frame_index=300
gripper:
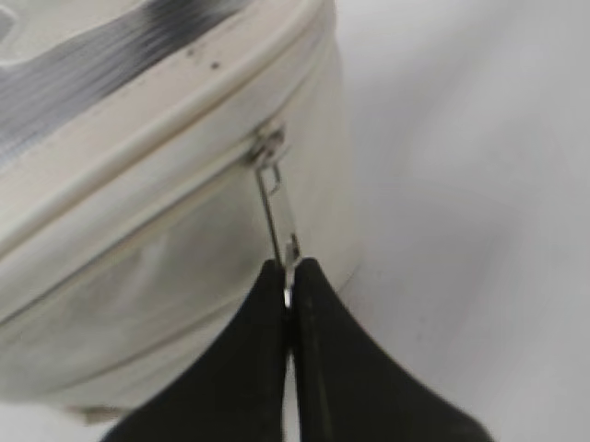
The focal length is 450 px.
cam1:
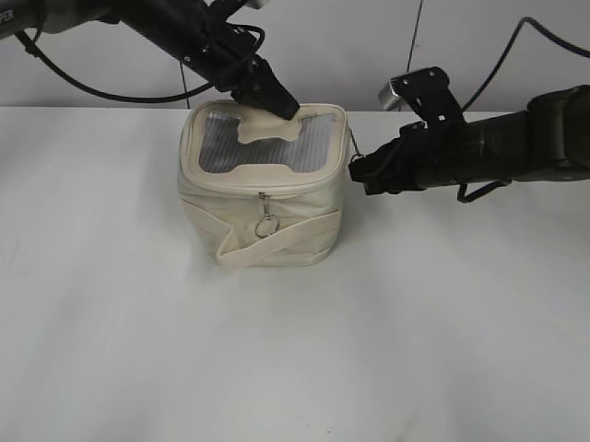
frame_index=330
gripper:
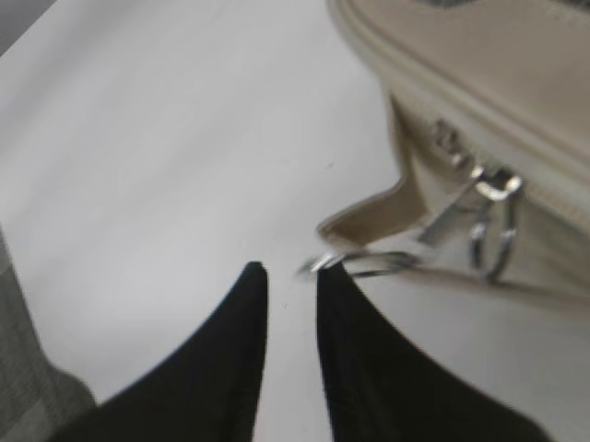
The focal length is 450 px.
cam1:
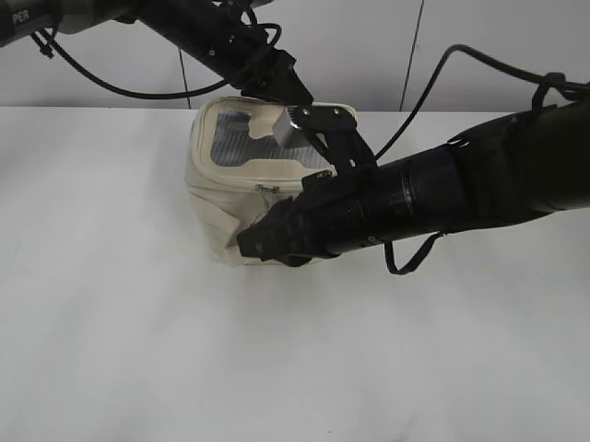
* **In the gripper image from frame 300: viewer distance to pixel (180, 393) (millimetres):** 66
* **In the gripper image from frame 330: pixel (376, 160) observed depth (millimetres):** 205
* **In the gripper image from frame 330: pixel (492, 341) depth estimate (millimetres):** 147
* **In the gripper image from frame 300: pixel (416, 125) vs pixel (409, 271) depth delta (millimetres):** 39
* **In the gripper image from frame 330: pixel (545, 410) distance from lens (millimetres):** 133
